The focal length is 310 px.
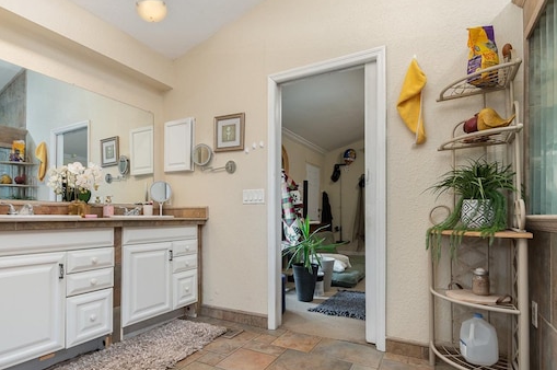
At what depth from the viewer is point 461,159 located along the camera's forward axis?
186 centimetres

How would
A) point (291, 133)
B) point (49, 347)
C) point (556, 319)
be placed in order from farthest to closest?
point (291, 133), point (49, 347), point (556, 319)

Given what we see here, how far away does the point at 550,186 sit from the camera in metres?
1.37

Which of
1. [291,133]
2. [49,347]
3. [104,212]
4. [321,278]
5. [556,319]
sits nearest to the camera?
[556,319]

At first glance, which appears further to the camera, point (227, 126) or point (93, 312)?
point (227, 126)

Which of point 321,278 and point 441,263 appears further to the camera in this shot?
point 321,278

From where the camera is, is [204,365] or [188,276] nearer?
[204,365]

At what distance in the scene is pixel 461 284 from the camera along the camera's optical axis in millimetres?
1802

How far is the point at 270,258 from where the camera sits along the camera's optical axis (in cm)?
240

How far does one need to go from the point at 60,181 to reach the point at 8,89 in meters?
0.64

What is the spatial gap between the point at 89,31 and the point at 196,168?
1288mm

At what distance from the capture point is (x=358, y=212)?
6314 millimetres

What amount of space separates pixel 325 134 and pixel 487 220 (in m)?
4.09

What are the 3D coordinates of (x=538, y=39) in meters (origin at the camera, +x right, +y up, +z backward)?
(1.31, 0.72, -1.58)

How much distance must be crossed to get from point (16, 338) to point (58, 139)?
137 cm

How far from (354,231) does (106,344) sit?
519 centimetres

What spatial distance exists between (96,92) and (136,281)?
1.58 metres

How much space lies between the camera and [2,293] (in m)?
1.44

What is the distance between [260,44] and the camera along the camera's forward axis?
2591mm

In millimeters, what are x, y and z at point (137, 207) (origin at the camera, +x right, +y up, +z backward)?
(-1282, -210, -2762)

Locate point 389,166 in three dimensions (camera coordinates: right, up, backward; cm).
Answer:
(73, 11, -203)

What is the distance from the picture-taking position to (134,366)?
66.0 inches

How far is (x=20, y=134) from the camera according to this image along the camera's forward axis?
2.03 meters
